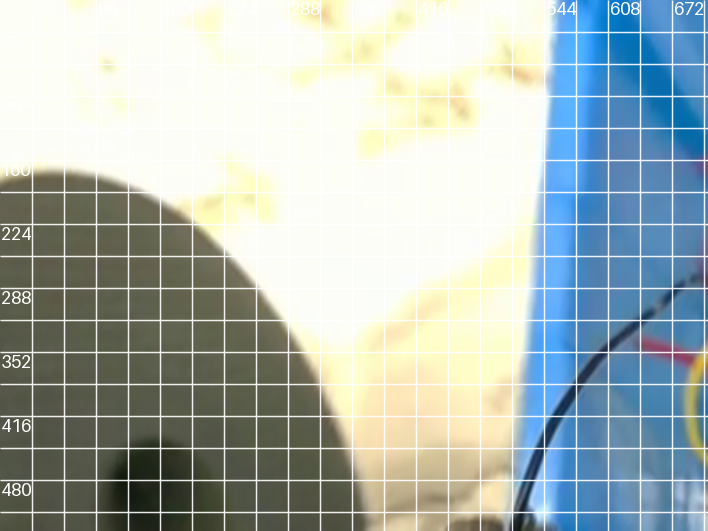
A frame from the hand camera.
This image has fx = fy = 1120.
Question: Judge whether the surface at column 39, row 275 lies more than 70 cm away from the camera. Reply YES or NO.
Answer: NO.

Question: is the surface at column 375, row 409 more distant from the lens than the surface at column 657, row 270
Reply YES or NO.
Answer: YES.

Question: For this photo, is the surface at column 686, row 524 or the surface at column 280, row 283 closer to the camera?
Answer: The surface at column 686, row 524 sits closer.

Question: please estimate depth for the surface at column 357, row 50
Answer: That's 44.5 cm.

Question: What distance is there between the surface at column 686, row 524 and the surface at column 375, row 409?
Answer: The distance is about 12.6 cm.

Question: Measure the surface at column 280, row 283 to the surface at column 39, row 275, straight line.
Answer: Somewhere around 15.6 cm.

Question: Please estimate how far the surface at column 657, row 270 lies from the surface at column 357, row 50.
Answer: About 18.9 cm.

